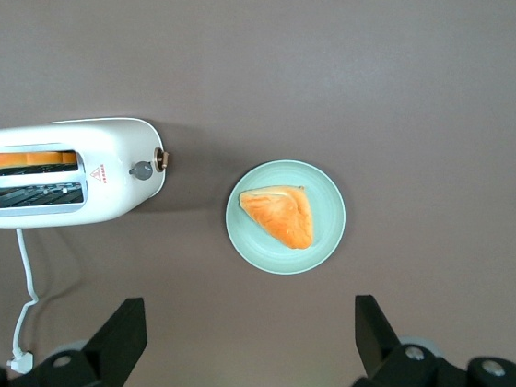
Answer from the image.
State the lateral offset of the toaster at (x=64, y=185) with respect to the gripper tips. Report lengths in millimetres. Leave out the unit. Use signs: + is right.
-269
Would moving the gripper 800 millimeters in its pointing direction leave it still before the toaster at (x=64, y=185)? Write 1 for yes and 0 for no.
0
